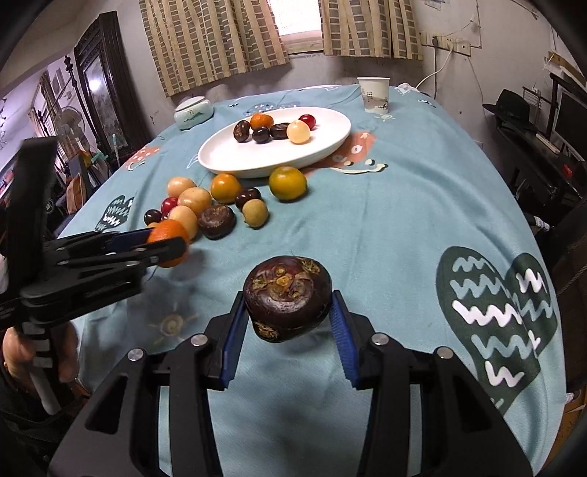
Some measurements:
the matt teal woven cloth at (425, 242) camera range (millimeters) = 177
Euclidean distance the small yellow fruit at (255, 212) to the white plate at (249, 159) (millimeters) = 153
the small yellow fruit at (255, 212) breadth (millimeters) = 25
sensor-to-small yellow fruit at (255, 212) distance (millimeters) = 227
